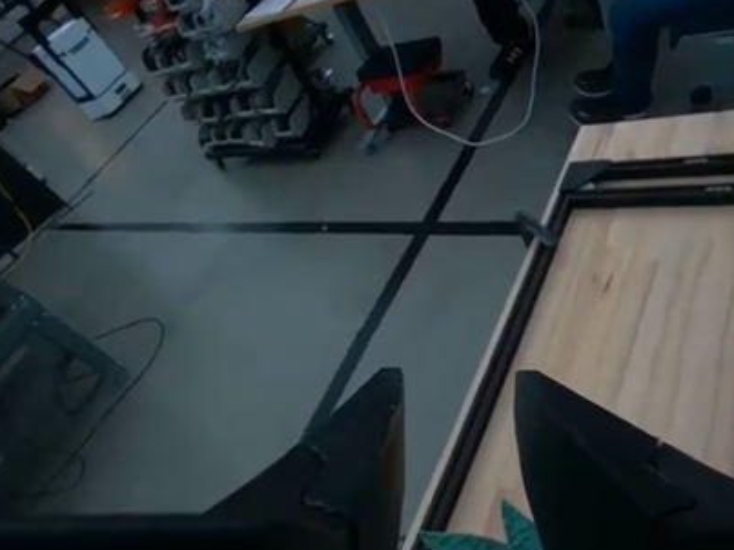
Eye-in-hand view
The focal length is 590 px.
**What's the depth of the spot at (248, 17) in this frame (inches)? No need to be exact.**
About 114 in

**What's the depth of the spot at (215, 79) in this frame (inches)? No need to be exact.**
About 131 in

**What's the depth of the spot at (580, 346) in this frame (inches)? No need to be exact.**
About 27 in

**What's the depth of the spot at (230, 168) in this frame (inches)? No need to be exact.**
About 151 in

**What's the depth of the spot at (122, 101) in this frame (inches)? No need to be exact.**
About 237 in

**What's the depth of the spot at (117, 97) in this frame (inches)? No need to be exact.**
About 235 in

